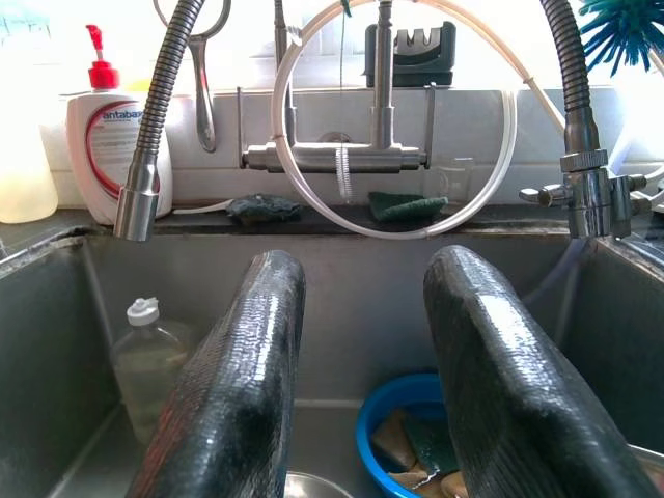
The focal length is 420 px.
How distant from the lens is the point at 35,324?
36.4 cm

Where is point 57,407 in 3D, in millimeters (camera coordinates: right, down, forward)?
(-266, 155, 386)

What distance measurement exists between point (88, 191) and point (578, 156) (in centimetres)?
42.7

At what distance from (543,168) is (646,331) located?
0.18m

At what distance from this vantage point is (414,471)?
371 millimetres

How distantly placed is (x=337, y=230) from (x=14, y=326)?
0.29 metres

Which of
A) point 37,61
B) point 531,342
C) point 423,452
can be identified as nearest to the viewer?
point 531,342

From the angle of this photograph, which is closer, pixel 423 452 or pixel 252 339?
pixel 252 339

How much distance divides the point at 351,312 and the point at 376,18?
0.959ft

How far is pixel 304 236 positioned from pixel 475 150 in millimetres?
196

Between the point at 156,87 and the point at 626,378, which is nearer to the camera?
the point at 156,87

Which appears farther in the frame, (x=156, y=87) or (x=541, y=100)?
(x=541, y=100)

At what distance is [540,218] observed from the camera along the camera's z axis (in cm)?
41.6

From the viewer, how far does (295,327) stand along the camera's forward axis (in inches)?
3.08

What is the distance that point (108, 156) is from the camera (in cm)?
39.9

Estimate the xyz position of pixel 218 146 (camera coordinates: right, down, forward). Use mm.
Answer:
(-129, -108, 448)

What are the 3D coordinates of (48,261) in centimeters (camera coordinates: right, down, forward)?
(-27.0, 1.6, 38.0)

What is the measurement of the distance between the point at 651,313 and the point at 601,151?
0.15 m

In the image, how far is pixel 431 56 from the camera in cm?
40.9

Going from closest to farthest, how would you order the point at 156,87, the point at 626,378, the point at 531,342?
the point at 531,342, the point at 156,87, the point at 626,378

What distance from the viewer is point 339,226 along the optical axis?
40.7 cm

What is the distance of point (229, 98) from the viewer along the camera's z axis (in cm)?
42.6

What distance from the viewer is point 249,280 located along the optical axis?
8.1 centimetres
